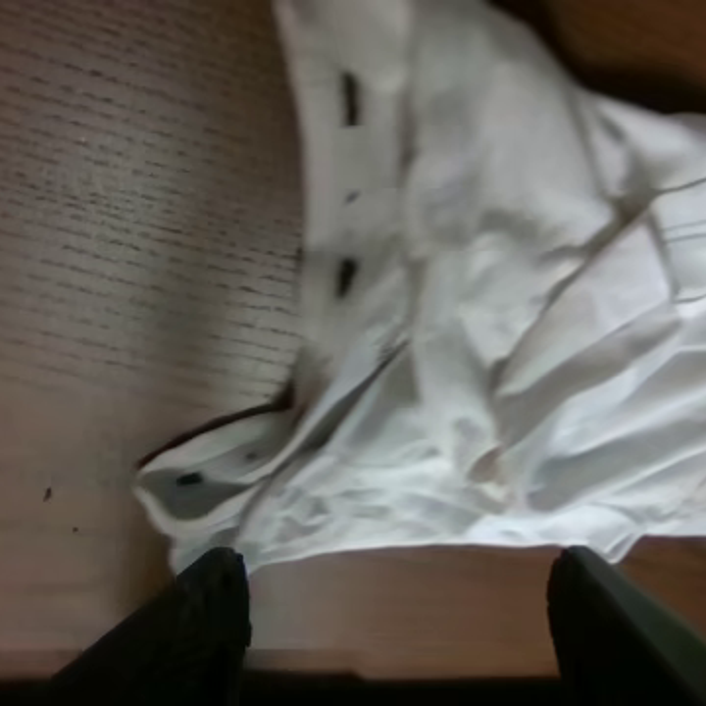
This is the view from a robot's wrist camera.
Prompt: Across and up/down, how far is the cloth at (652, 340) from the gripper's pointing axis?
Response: right 9.0 centimetres, then down 2.3 centimetres

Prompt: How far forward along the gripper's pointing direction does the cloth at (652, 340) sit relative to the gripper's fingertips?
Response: 13.5 centimetres

